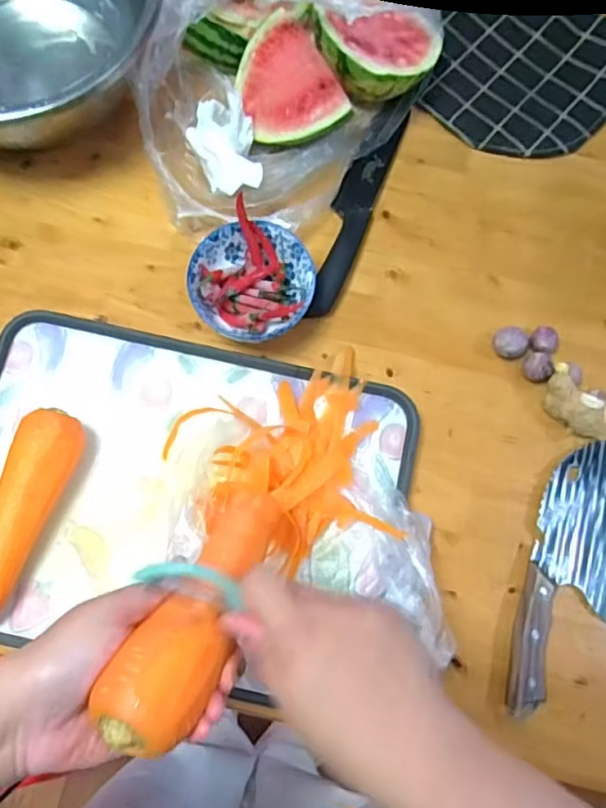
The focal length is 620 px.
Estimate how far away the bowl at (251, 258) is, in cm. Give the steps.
Endpoints: (201, 240), (301, 319)
Actual size ≈ 11.6 cm
Size in pixels = √((301 - 201)² + (319 - 240)²) = 127 px
Depth = focal length · actual size / size in pixels = 620 · 11.6 / 127 = 56.6 cm
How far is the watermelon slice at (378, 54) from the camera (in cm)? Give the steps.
Endpoints: (317, 38), (443, 38)
Actual size ≈ 12.0 cm
Size in pixels = 443 - 317 = 126 px
Depth = focal length · actual size / size in pixels = 620 · 12.0 / 126 = 59.0 cm
